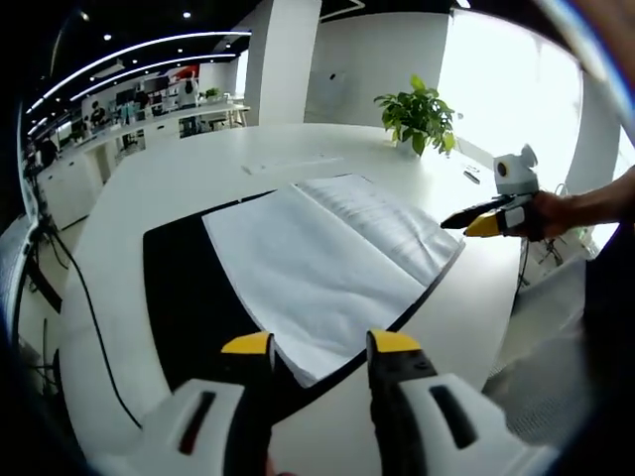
From the camera's point of view, is the point at <336, 237> more than 14 cm away?
Yep

what is distance of the point at <304, 190> to the camera
Close to 38.2 cm.

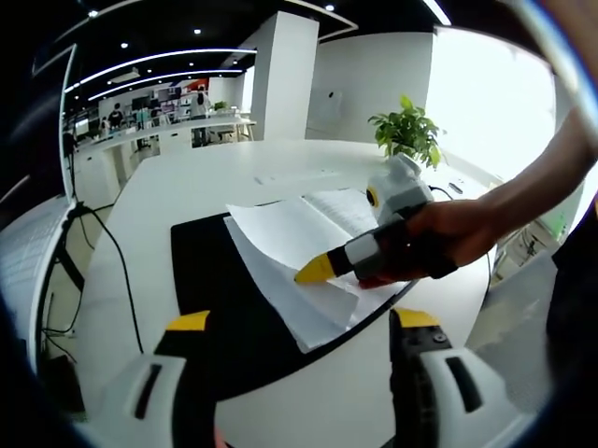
From the camera's point of view, is the point at <421, 127> more than 34 cm away?
Yep

what is distance of the point at <259, 71> to the camera
Close to 226.9 cm.

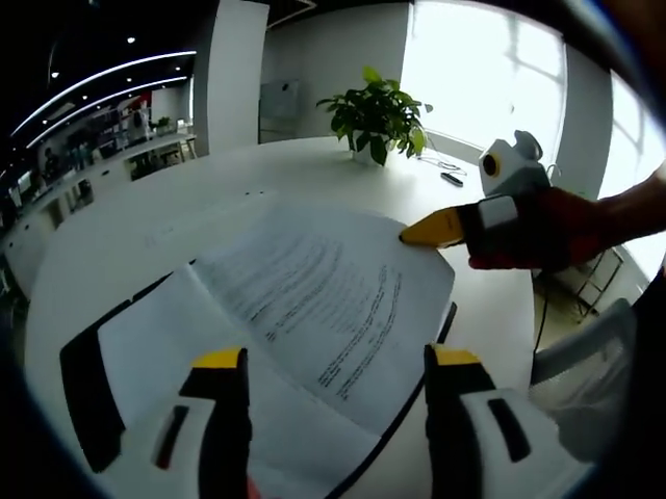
From the camera's point of view, is the point at <356, 161> more than 41 cm away?
Yep

what is distance of the point at <236, 102> to the camera
Close to 203.5 cm.

